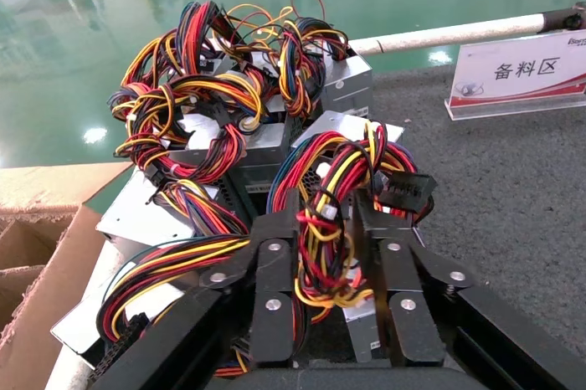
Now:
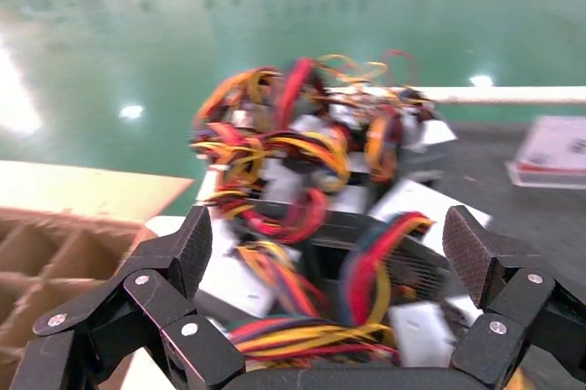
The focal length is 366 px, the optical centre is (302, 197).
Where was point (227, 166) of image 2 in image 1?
[137, 116]
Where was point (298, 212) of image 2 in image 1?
[214, 151]
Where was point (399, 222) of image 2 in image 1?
[313, 144]
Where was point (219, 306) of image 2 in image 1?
[142, 252]
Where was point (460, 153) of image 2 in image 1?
[397, 99]
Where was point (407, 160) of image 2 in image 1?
[332, 99]
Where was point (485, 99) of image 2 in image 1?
[411, 42]
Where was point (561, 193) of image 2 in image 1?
[495, 121]
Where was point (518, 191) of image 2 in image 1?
[454, 125]
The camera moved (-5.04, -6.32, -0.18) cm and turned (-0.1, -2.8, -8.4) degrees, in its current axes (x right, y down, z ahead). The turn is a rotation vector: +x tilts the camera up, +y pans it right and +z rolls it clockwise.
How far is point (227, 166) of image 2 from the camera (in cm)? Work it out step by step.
Same point in image 1: (137, 116)
Lens distortion: small
Corrected for the turn = (137, 116) rotated by (0.1, 2.8, 8.4) degrees = (171, 95)
Parallax in y = 95 − 166 = -71 px
Pixels from centre = 95 − 197 = -102 px
Depth = (focal length × move down − pixels from centre × move ahead) ÷ parallax = (366 × (-6.32) − (-102) × (-0.18)) ÷ (-71) = (-2313.12 − 18.36) ÷ (-71) = -2331.48 ÷ (-71) = 32.8 cm
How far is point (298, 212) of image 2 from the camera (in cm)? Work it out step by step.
Same point in image 1: (214, 151)
Lens distortion: small
Corrected for the turn = (214, 151) rotated by (0.1, 2.8, 8.4) degrees = (240, 140)
Parallax in y = 140 − 212 = -72 px
Pixels from centre = 140 − 197 = -57 px
Depth = (focal length × move down − pixels from centre × move ahead) ÷ parallax = (366 × (-6.32) − (-57) × (-0.18)) ÷ (-72) = (-2313.12 − 10.26) ÷ (-72) = -2323.38 ÷ (-72) = 32.3 cm
